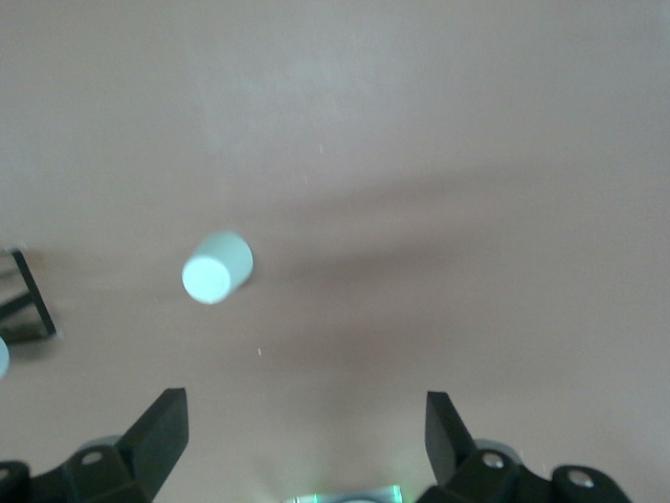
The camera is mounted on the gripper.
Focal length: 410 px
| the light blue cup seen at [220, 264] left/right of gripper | left |
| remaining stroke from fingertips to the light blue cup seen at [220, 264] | 0.302 m |
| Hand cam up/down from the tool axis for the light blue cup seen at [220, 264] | up |
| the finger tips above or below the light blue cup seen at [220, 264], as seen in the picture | below |
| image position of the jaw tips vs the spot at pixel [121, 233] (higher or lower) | lower |
